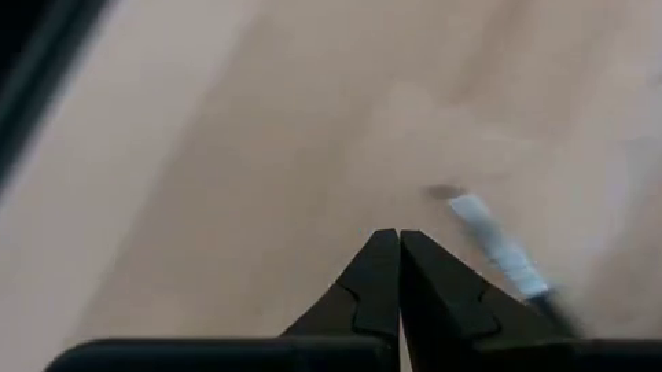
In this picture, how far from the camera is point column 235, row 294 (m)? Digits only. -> 0.123
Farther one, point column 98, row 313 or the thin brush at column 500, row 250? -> point column 98, row 313
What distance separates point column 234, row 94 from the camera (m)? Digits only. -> 0.129
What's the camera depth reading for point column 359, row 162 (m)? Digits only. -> 0.120
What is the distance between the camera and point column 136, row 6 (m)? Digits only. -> 0.138
